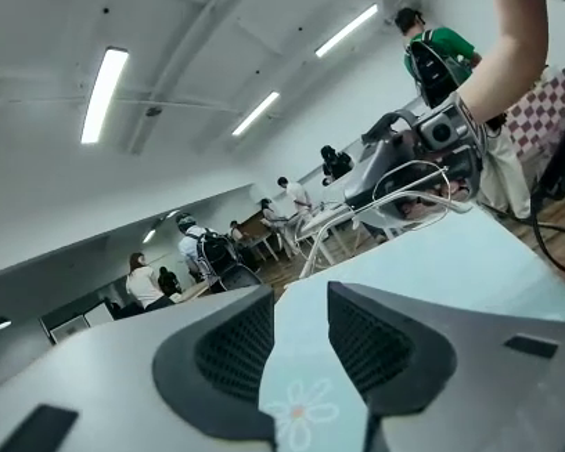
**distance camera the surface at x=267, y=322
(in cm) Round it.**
9 centimetres

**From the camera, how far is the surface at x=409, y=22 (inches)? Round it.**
38 inches

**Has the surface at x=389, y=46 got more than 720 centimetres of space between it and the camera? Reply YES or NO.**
NO

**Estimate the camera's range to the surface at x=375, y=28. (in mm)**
2842 millimetres

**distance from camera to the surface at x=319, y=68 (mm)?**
3681 millimetres

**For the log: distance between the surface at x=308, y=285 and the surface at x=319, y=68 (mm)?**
4642 millimetres

